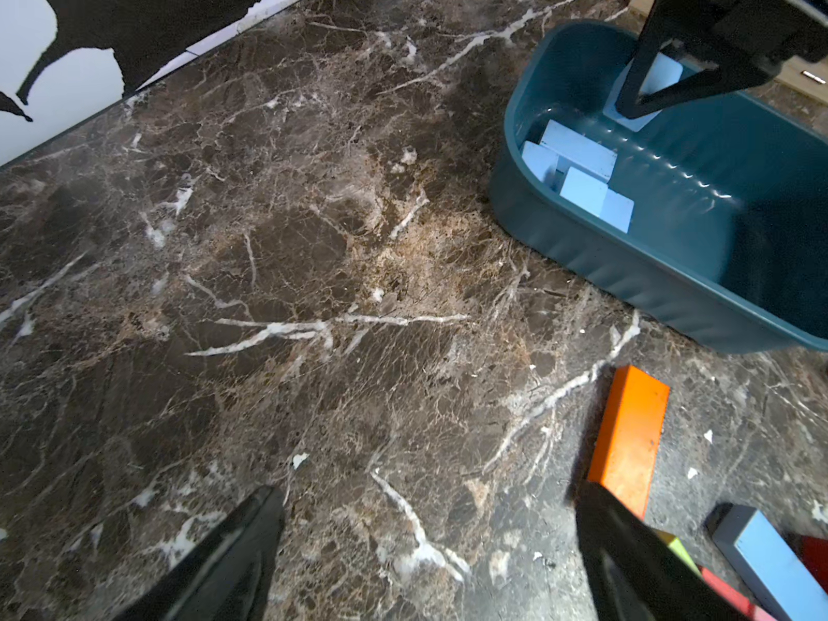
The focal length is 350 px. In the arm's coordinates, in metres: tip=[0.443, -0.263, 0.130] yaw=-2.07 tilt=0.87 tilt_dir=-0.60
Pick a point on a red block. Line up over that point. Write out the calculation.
Red block: pixel (827, 557)
Where the gripper would land: (399, 475)
Gap right in the image ≈ 0.254 m
Gap up in the image ≈ -0.042 m
Image right, in the arm's axes = (cos(yaw), sin(yaw)) = (cos(-2.07), sin(-2.07)) = (-0.479, -0.878)
Image up, in the arm's axes = (-sin(yaw), cos(yaw)) = (0.878, -0.479)
Move = gap right × image right + gap up × image up = 0.254 × (-0.479, -0.878) + (-0.042) × (0.878, -0.479) = (-0.159, -0.203) m
Goal = tip + move = (0.443, -0.263) + (-0.159, -0.203) = (0.284, -0.466) m
Distance to move = √((-0.159)² + (-0.203)²) = 0.258 m
Already lined up (within 0.02 m)? 0.258 ≥ 0.02, so no
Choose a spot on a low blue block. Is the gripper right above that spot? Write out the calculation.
Low blue block: pixel (789, 593)
Where the gripper would land: (399, 475)
Gap right in the image ≈ 0.220 m
Gap up in the image ≈ -0.057 m
Image right, in the arm's axes = (cos(yaw), sin(yaw)) = (cos(-2.07), sin(-2.07)) = (-0.479, -0.878)
Image up, in the arm's axes = (-sin(yaw), cos(yaw)) = (0.878, -0.479)
Move = gap right × image right + gap up × image up = 0.220 × (-0.479, -0.878) + (-0.057) × (0.878, -0.479) = (-0.155, -0.166) m
Goal = tip + move = (0.443, -0.263) + (-0.155, -0.166) = (0.288, -0.429) m
Distance to move = √((-0.155)² + (-0.166)²) = 0.227 m
Lined up (within 0.02 m)? 0.227 ≥ 0.02, so no
